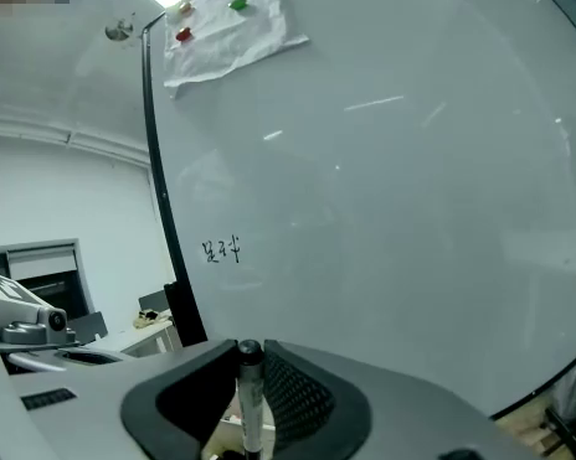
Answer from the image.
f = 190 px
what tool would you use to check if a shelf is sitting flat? a spirit level
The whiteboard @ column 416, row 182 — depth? Estimated at 160 millimeters.
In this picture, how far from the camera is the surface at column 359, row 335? 169 millimeters or so.
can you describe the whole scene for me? a gripper with dark jaws is holding a marker in front of a big whiteboard that has a bit of black handwriting on it. a white sheet is pinned up near the top of the board. off to the left there's a room with pale walls, a window and a white desk with some things on it.
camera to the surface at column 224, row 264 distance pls It's about 198 millimeters away.
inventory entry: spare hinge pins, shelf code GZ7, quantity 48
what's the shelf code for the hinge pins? the shelf code is GZ7.
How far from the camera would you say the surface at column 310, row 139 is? It's 178 millimeters away.
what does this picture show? it shows a gripper holding a marker up to a large whiteboard with some black writing on it, inside a room.
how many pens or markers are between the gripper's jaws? there's one between the jaws.
